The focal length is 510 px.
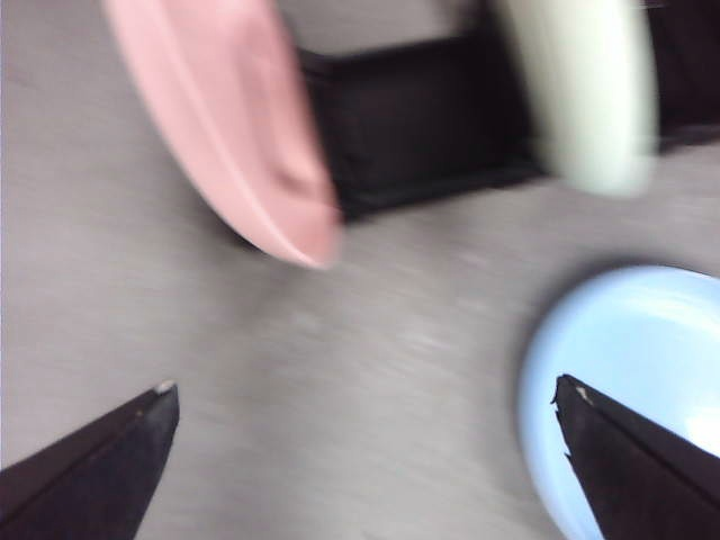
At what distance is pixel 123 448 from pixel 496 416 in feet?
0.912

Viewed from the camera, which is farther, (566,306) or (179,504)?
(566,306)

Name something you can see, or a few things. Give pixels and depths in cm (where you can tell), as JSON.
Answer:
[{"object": "pink plate", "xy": [226, 125]}, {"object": "blue plate", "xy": [630, 372], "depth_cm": 33.8}]

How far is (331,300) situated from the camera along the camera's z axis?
344 mm

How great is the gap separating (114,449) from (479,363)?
0.906 ft

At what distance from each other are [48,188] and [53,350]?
0.109m

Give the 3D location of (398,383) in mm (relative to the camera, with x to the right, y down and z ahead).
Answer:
(20, 74, 337)

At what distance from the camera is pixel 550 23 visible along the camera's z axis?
20.9 cm

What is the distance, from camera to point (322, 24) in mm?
383

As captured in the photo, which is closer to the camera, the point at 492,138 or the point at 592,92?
the point at 592,92

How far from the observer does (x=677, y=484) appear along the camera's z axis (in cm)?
8.0

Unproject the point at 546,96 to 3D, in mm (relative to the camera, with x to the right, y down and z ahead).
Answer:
(83, -82, 241)

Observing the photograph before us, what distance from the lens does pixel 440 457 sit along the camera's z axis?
1.081 ft

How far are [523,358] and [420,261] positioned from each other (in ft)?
0.312

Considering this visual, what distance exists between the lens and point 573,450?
112mm

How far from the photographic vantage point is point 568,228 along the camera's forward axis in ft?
1.202

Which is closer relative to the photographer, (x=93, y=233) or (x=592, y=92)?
(x=592, y=92)

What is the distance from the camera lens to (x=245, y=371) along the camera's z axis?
332 mm
